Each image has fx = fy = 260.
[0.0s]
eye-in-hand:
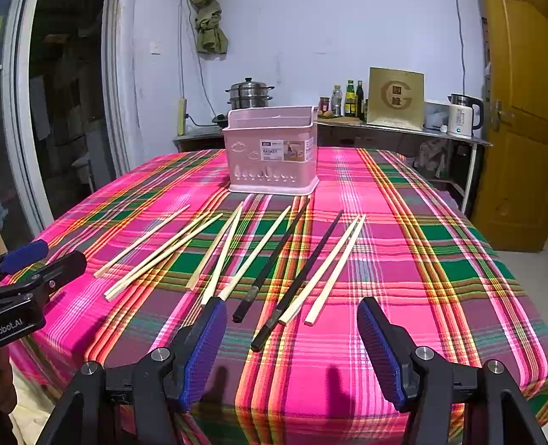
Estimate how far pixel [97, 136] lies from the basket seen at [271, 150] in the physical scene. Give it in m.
1.841 m
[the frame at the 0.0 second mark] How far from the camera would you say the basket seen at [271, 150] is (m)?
0.386 m
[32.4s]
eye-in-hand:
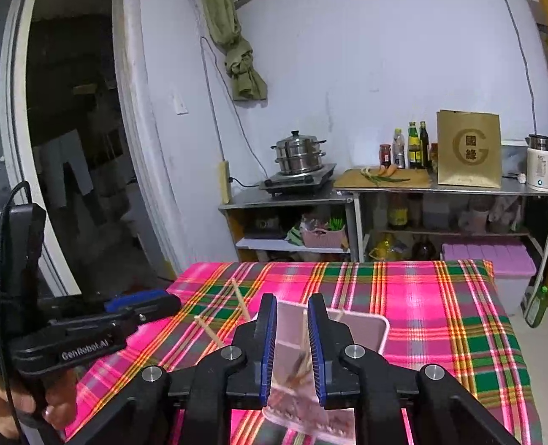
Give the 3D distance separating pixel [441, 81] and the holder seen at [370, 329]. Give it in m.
1.428 m
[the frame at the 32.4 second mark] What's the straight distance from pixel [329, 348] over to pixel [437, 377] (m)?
0.038 m
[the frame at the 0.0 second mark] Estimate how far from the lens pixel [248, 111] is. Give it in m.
0.453 m
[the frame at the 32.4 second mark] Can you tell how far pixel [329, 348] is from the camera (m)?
0.079 m
